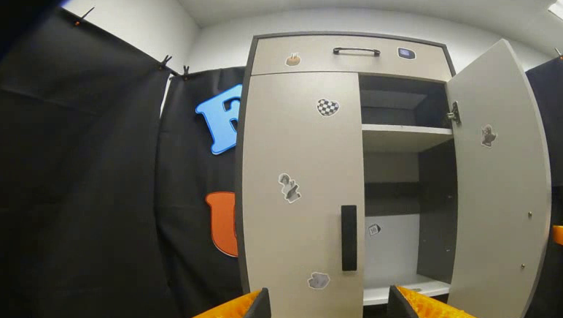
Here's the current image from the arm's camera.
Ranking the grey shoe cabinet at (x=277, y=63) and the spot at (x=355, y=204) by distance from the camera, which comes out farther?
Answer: grey shoe cabinet at (x=277, y=63)
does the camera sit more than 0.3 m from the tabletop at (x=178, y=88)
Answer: No tabletop in this image.
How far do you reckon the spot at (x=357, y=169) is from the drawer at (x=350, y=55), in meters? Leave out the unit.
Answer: 0.321
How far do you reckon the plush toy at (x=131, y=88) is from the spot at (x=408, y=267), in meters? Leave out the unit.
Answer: Can't see any plush toy.
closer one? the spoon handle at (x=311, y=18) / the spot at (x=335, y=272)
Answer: Not found.
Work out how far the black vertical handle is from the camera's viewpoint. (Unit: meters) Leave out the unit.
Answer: 0.403
